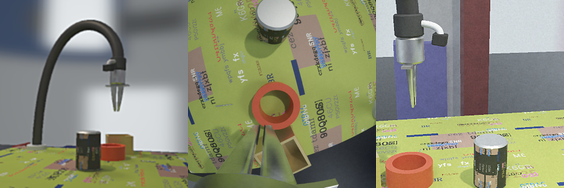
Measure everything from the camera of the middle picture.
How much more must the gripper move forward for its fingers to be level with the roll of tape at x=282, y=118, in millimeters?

The roll of tape at x=282, y=118 is 145 mm ahead.

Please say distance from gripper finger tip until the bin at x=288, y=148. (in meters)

Roughly 0.235 m.

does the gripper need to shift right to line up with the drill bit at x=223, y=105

No

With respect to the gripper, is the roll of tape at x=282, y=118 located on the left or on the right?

The answer is right.

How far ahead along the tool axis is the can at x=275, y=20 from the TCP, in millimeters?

68 mm or so.

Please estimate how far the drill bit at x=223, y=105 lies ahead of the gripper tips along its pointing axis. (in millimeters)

Around 167 mm to go.

